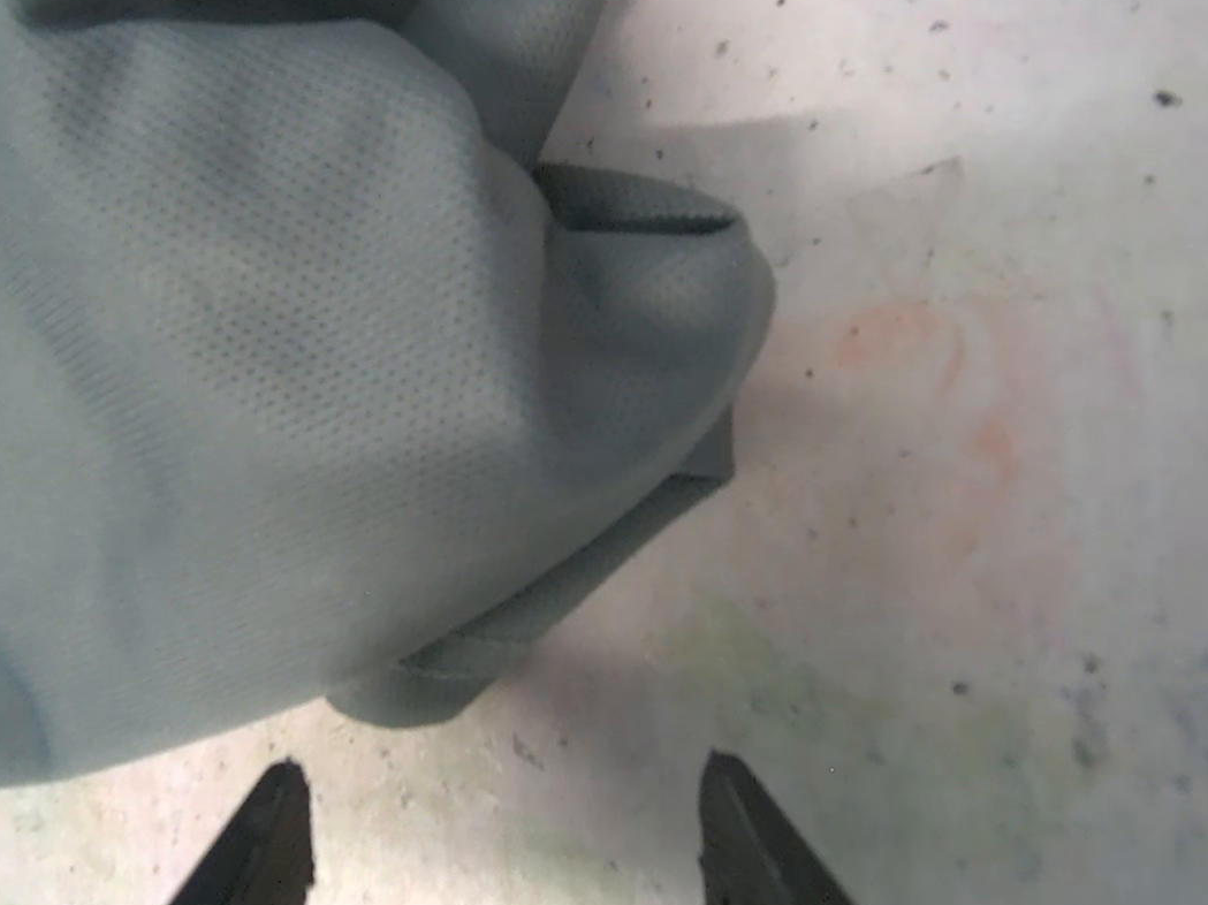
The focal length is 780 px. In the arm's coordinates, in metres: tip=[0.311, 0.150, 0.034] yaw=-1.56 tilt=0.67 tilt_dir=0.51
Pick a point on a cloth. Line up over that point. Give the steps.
Cloth: at (17, 340)
Where the gripper would land: (536, 734)
Gap right in the image ≈ -0.052 m
Gap up in the image ≈ 0.051 m
Image right, in the arm's axes = (cos(yaw), sin(yaw)) = (cos(-1.56), sin(-1.56)) = (0.011, -1.000)
Image up, in the arm's axes = (-sin(yaw), cos(yaw)) = (1.000, 0.011)
Move = gap right * image right + gap up * image up = -0.052 * (0.011, -1.000) + 0.051 * (1.000, 0.011) = (0.050, 0.053) m
Goal = tip + move = (0.311, 0.150) + (0.050, 0.053) = (0.361, 0.203) m
Length of the move = sqrt(0.050^2 + 0.053^2) = 0.073 m
Lined up to begin with (within 0.02 m)? 0.073 >= 0.02, so no
